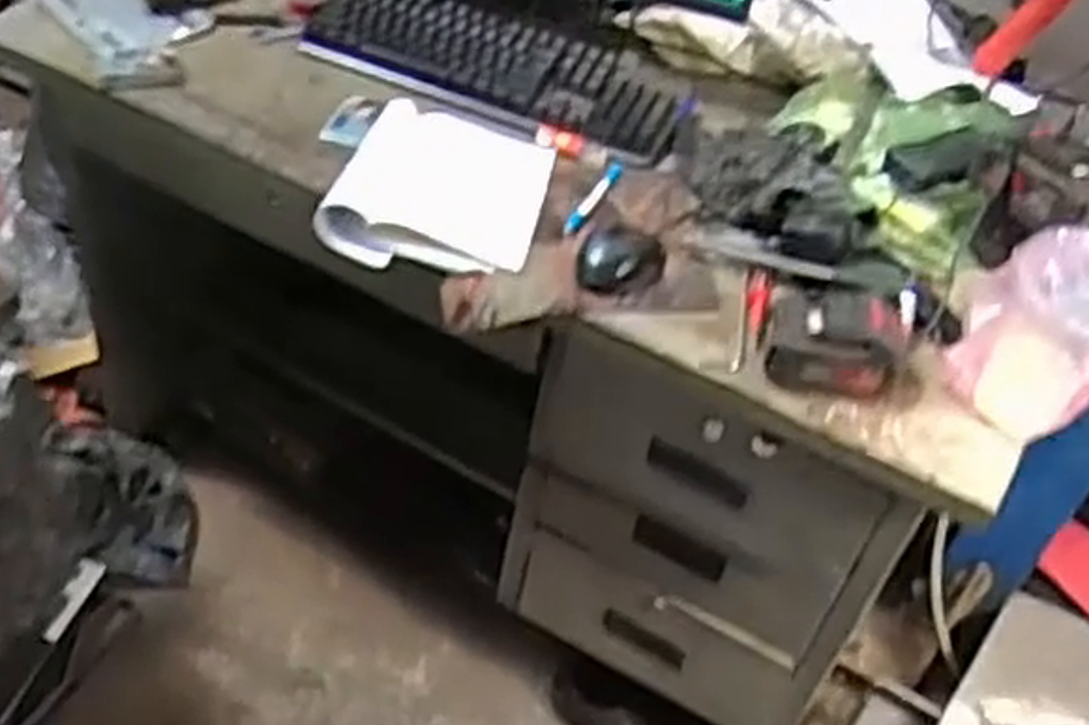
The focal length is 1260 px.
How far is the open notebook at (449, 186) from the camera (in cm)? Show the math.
Opposite edges: (333, 181), (529, 251)
Physical size ≈ 21.3 cm
Size in pixels = √((529 − 333)² + (251 − 181)²) = 208 px
Depth = focal length × physical size ÷ size in pixels = 1260 × 21.3 ÷ 208 = 129.0 cm
